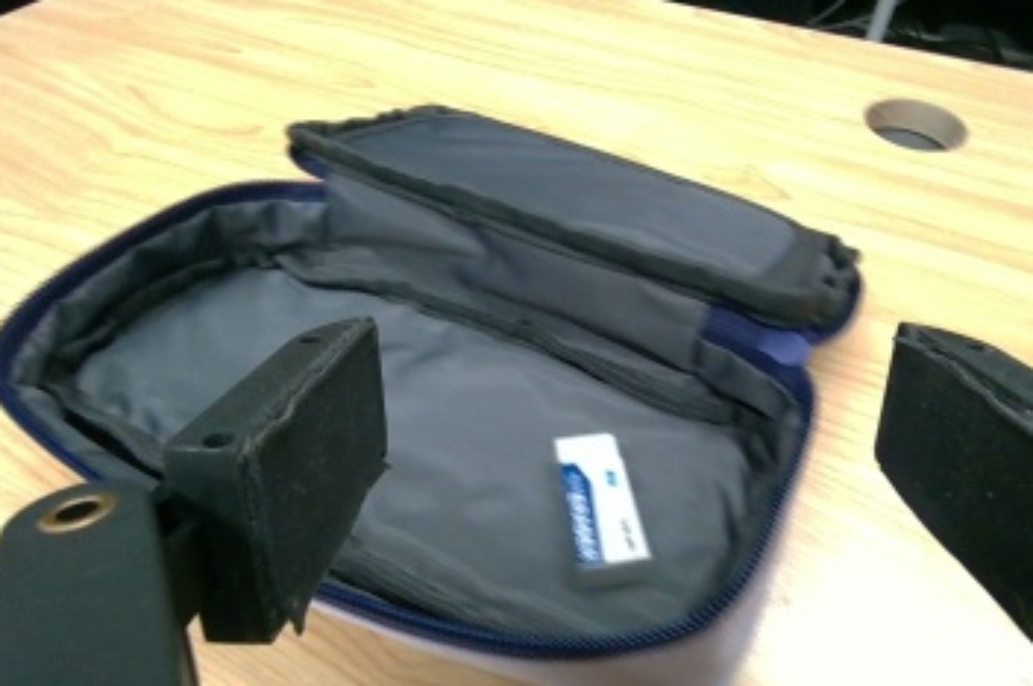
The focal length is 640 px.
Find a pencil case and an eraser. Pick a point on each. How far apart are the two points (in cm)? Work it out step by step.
Pencil case: at (606, 306), depth ≈ 20.0 cm
Eraser: at (608, 537), depth ≈ 16.1 cm
Offset in the image plane ≈ 6.0 cm
Depth offset = 20.0 - 16.1 = 3.9 cm
Straight-line distance = √(offset in the image plane² + depth offset²) = √(6.0² + 3.9²) = 7.2 cm
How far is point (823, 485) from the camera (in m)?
0.19
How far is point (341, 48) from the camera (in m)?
0.38
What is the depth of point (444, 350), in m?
0.22
